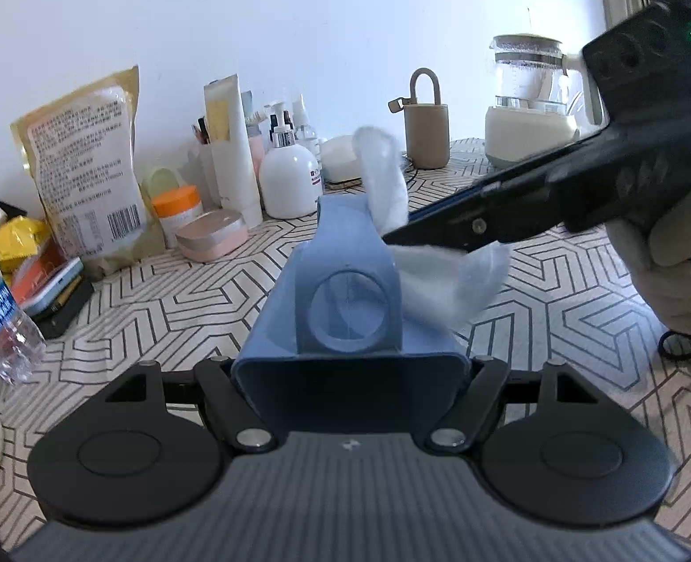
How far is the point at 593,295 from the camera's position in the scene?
0.678 feet

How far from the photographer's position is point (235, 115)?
31.3cm

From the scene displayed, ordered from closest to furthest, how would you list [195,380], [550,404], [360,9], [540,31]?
[550,404], [195,380], [360,9], [540,31]

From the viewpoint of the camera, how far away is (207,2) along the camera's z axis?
0.348m

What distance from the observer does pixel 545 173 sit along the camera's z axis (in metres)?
0.097

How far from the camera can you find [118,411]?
6.0 centimetres

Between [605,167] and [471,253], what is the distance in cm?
6.2

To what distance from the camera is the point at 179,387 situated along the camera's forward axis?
0.085 meters

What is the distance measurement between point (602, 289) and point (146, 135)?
582 mm

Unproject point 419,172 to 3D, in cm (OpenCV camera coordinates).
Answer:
(11.9, -17.5, 50.6)

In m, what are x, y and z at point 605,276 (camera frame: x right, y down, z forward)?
(0.226, -0.001, 0.223)

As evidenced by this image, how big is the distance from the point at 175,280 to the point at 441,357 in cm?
28.9

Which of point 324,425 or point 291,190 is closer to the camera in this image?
point 324,425

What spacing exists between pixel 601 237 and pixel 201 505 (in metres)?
0.392

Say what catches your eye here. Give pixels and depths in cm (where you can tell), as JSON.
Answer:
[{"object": "patterned table", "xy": [566, 310], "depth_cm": 19.9}, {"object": "blue container", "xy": [345, 275]}]

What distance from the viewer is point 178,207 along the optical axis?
0.347 meters

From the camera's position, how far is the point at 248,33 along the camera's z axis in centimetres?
40.8

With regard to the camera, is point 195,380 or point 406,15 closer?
point 195,380
